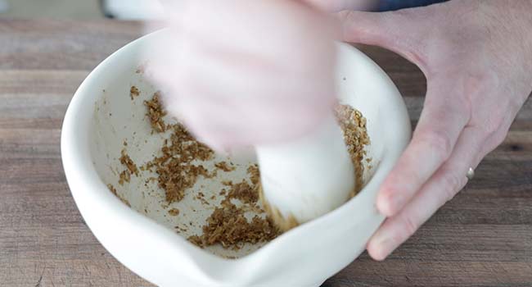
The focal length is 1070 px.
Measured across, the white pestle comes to 6.0 centimetres.
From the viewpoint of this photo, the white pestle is 60.3 centimetres away.
